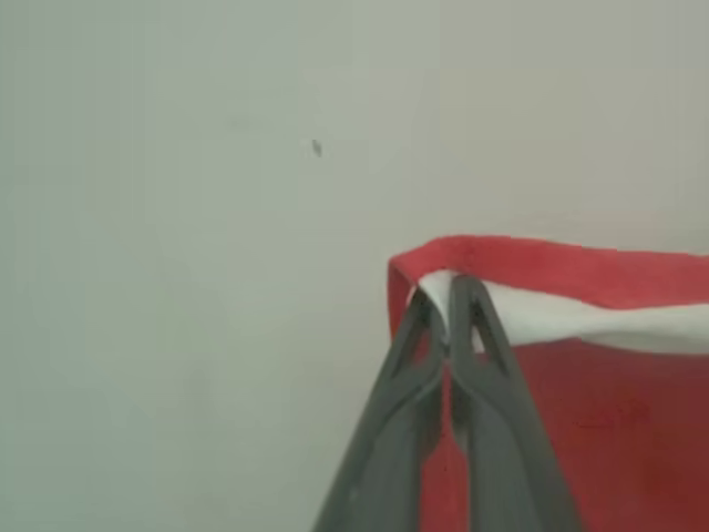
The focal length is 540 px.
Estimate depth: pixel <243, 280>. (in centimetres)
Approximately 31.5 centimetres.
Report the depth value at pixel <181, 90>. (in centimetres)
28.6 centimetres.
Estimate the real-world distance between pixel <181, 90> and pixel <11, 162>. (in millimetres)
Estimated: 84 millimetres.
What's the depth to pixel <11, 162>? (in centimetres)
It's about 27.6 centimetres away.
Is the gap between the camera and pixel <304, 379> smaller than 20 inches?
Yes.
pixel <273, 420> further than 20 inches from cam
No.
